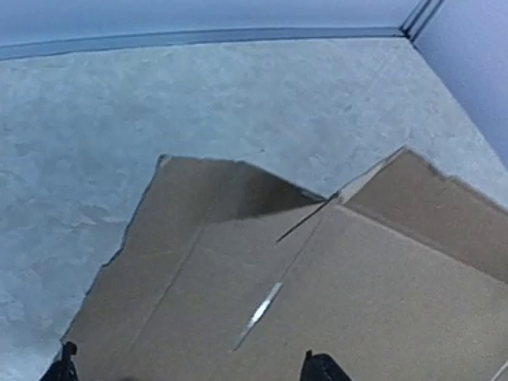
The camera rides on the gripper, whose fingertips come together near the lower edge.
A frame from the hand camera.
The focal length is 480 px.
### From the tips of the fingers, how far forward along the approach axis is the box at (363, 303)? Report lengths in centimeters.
15 centimeters in the pointing direction.

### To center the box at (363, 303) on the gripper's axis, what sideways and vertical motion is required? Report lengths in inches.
Move the gripper 5 inches right and 5 inches down.

